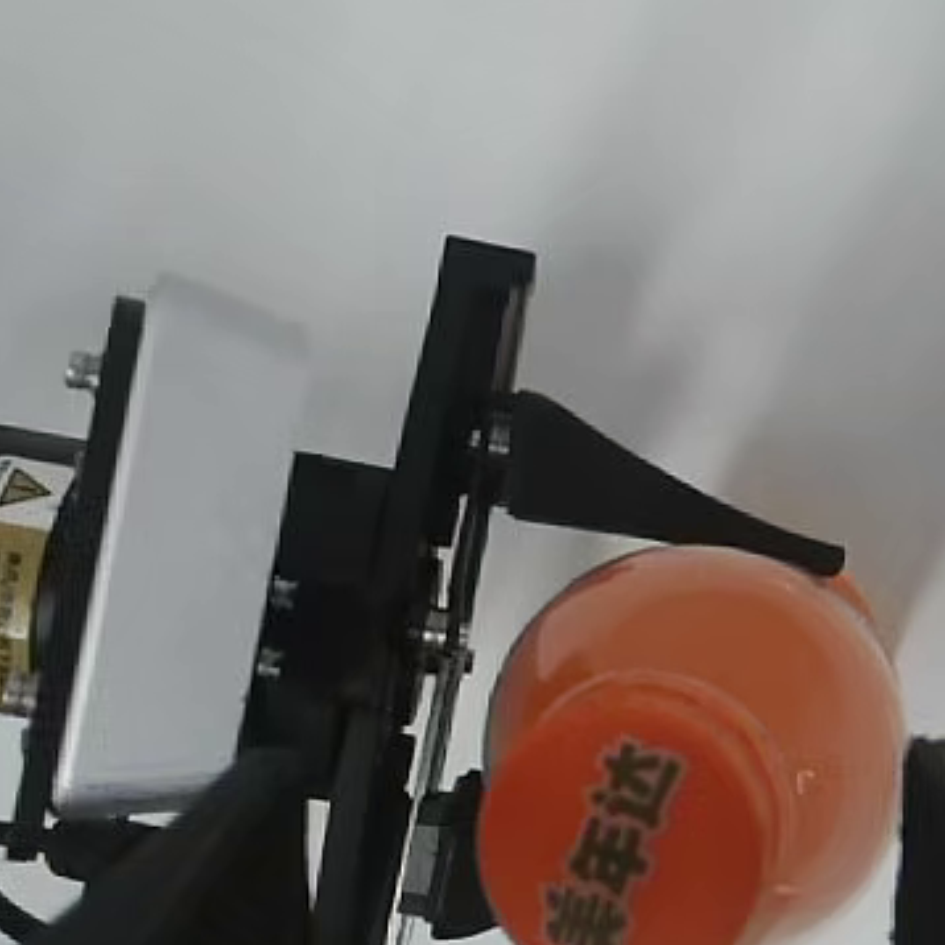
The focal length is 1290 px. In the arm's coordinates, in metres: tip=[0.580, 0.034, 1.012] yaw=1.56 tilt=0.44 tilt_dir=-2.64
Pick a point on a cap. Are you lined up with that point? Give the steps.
Cap: pixel (624, 851)
Where the gripper would land: (622, 833)
Gap right in the image ≈ 0.000 m
Gap up in the image ≈ -0.001 m
Image right, in the arm's axes = (cos(yaw), sin(yaw)) = (cos(1.56), sin(1.56)) = (0.011, 1.000)
Image up, in the arm's axes = (-sin(yaw), cos(yaw)) = (-1.000, 0.011)
Move = gap right * image right + gap up * image up = 0.000 * (0.011, 1.000) + (-0.001) * (-1.000, 0.011) = (0.001, 0.000) m
Target = tip + move = (0.580, 0.034) + (0.001, 0.000) = (0.581, 0.034) m
Distance to move = sqrt(0.001^2 + 0.000^2) = 0.001 m
Lined up (within 0.02 m)? 0.001 < 0.02, so yes
